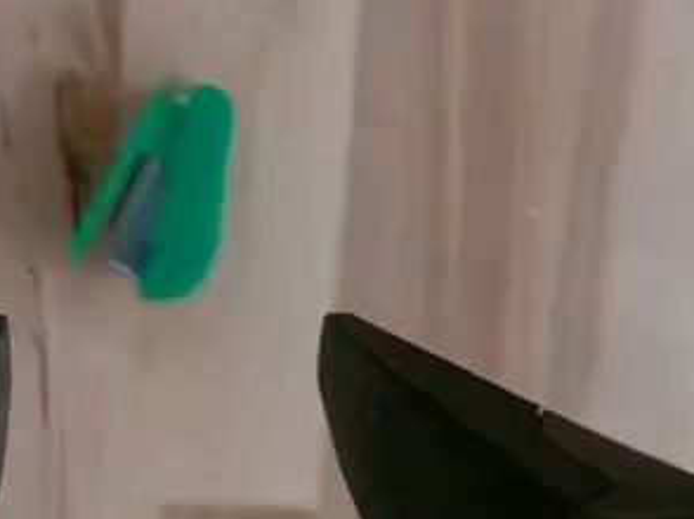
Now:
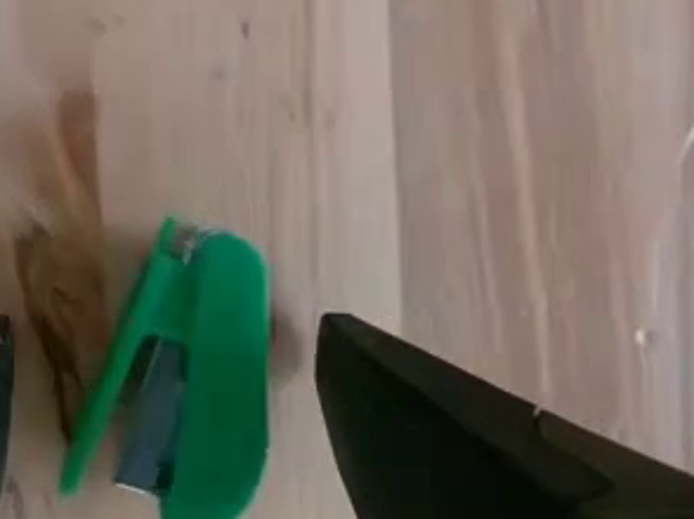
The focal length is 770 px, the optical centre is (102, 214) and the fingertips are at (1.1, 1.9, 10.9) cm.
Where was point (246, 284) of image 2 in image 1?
[221, 126]
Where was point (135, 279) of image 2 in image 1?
[139, 118]
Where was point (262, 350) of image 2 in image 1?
[227, 171]
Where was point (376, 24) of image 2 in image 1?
out of view
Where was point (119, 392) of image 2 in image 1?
[117, 200]
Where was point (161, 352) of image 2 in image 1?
[149, 164]
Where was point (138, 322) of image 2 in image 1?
[136, 148]
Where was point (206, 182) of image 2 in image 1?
[205, 52]
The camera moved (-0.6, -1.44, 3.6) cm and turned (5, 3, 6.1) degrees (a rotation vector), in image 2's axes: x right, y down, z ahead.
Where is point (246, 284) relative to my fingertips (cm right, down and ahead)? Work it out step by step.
Match in image 1: (221, 126)
Lens distortion: small
Corrected for the turn = (221, 126) rotated by (-5, -3, -6.1) degrees = (173, 184)
Parallax in y = 184 - 284 = -100 px
Pixels from centre = 184 - 214 = -30 px
Depth = (focal length * move down - pixels from centre * move ahead) / parallax = (770 * (-1.44) - (-30) * 3.6) / (-100) = (-1108.8 - (-108)) / (-100) = -1000.8 / (-100) = 10.0 cm
Right of the camera = (x - centre x) * depth / focal length = (246 - 102) * 10.0 / 770 = 1.9 cm
Down from the camera = (y - centre y) * depth / focal length = (284 - 214) * 10.0 / 770 = 0.9 cm
From the fingertips = (right, down, depth) - fingertips = (1.9, 0.9, 10.0) - (1.1, 1.9, 10.9) = (0.8, -1.0, -0.9) cm
Would closing now pinch that exact spot? maybe
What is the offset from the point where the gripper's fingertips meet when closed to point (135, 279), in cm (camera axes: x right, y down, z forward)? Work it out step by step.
Match in image 1: (139, 118)
Lens distortion: small
Corrected for the turn = (139, 118) rotated by (-5, -3, -6.1) degrees = (92, 184)
Parallax in y = 184 - 279 = -95 px
Pixels from centre = 184 - 214 = -30 px
Depth = (focal length * move down - pixels from centre * move ahead) / parallax = (770 * (-1.44) - (-30) * 3.6) / (-95) = (-1108.8 - (-108)) / (-95) = -1000.8 / (-95) = 10.5 cm
Right of the camera = (x - centre x) * depth / focal length = (135 - 102) * 10.5 / 770 = 0.5 cm
Down from the camera = (y - centre y) * depth / focal length = (279 - 214) * 10.5 / 770 = 0.9 cm
From the fingertips = (right, down, depth) - fingertips = (0.5, 0.9, 10.5) - (1.1, 1.9, 10.9) = (-0.6, -1.0, -0.4) cm
Would closing now pinch that exact spot? maybe
